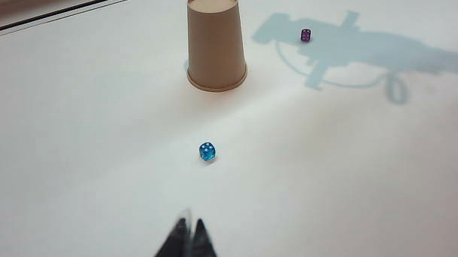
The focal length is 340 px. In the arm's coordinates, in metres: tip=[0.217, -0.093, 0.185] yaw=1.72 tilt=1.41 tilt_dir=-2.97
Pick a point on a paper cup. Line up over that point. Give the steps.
Paper cup: pixel (216, 40)
Where the gripper would land: below the picture
Error right in the picture ~ -0.010 m
Error up in the picture ~ 0.258 m
Picture right, in the arm's axes = (cos(yaw), sin(yaw)) = (cos(1.72), sin(1.72)) = (-0.149, 0.989)
Picture up, in the arm's axes = (-sin(yaw), cos(yaw)) = (-0.989, -0.149)
Move = error right * picture right + error up * picture up = -0.010 * (-0.149, 0.989) + 0.258 * (-0.989, -0.149) = (-0.254, -0.048) m
Target = tip + move = (0.217, -0.093) + (-0.254, -0.048) = (-0.037, -0.141) m
Distance to move = sqrt((-0.254)**2 + (-0.048)**2) = 0.258 m
Lined up to begin with (within 0.02 m)? 0.258 >= 0.02, so no
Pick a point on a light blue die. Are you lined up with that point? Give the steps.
Light blue die: pixel (207, 152)
Where the gripper would land: below the picture
Error right in the picture ~ -0.023 m
Error up in the picture ~ 0.160 m
Picture right, in the arm's axes = (cos(yaw), sin(yaw)) = (cos(1.72), sin(1.72)) = (-0.149, 0.989)
Picture up, in the arm's axes = (-sin(yaw), cos(yaw)) = (-0.989, -0.149)
Move = error right * picture right + error up * picture up = -0.023 * (-0.149, 0.989) + 0.160 * (-0.989, -0.149) = (-0.155, -0.047) m
Target = tip + move = (0.217, -0.093) + (-0.155, -0.047) = (0.062, -0.140) m
Distance to move = sqrt((-0.155)**2 + (-0.047)**2) = 0.162 m
Lined up (within 0.02 m)? 0.162 >= 0.02, so no
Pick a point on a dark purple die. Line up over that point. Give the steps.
Dark purple die: pixel (306, 34)
Where the gripper would land: below the picture
Error right in the picture ~ 0.100 m
Error up in the picture ~ 0.353 m
Picture right, in the arm's axes = (cos(yaw), sin(yaw)) = (cos(1.72), sin(1.72)) = (-0.149, 0.989)
Picture up, in the arm's axes = (-sin(yaw), cos(yaw)) = (-0.989, -0.149)
Move = error right * picture right + error up * picture up = 0.100 * (-0.149, 0.989) + 0.353 * (-0.989, -0.149) = (-0.364, 0.046) m
Target = tip + move = (0.217, -0.093) + (-0.364, 0.046) = (-0.147, -0.047) m
Distance to move = sqrt((-0.364)**2 + 0.046**2) = 0.367 m
Lined up to begin with (within 0.02 m)? 0.367 >= 0.02, so no
